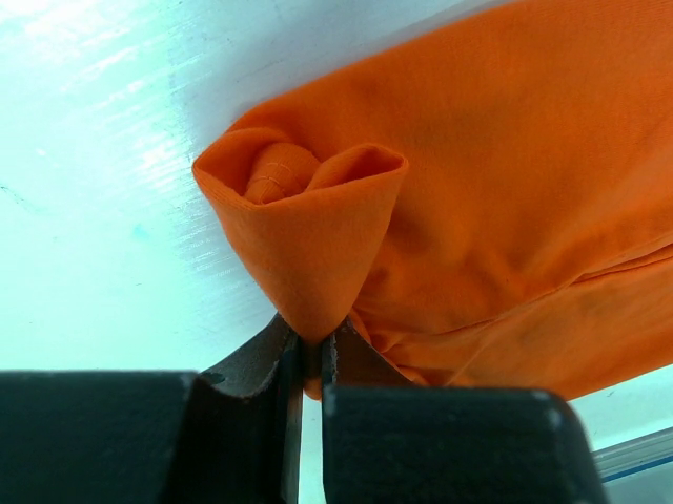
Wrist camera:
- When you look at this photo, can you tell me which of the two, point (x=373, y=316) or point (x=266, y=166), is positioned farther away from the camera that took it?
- point (x=373, y=316)
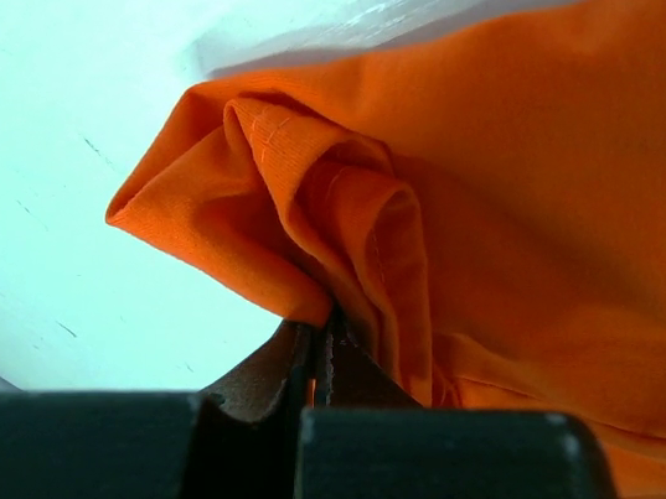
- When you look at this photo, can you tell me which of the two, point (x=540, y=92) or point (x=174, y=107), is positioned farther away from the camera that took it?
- point (x=174, y=107)
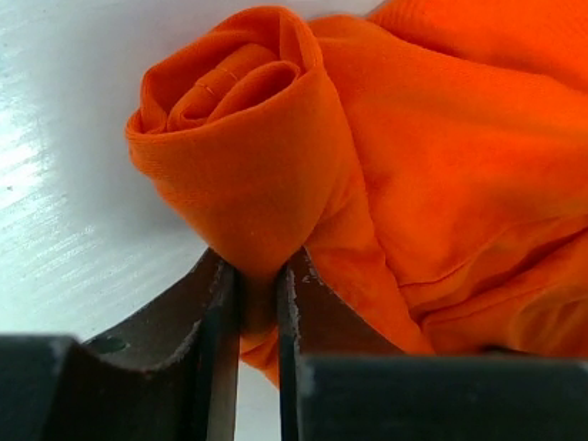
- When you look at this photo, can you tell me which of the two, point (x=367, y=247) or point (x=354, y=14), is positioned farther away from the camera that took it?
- point (x=367, y=247)
